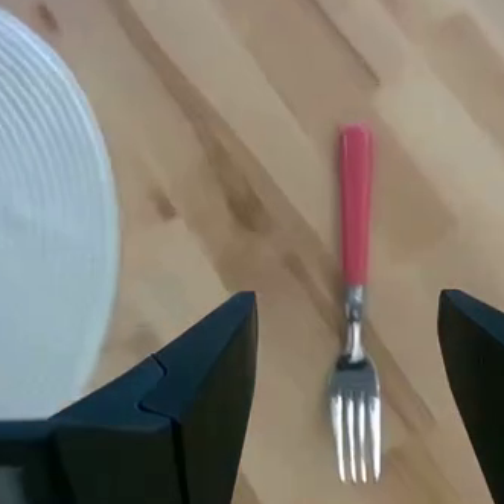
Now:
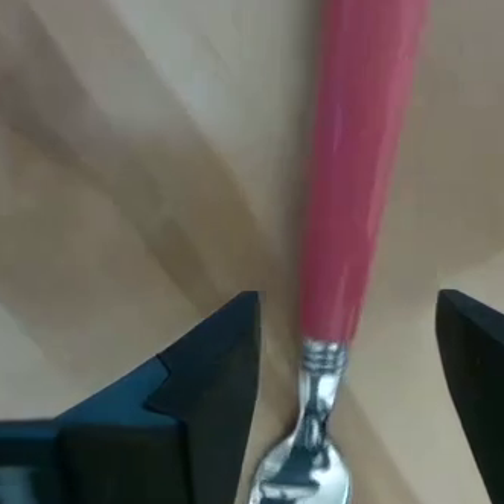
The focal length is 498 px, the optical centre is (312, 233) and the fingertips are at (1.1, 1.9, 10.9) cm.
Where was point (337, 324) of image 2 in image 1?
[361, 277]
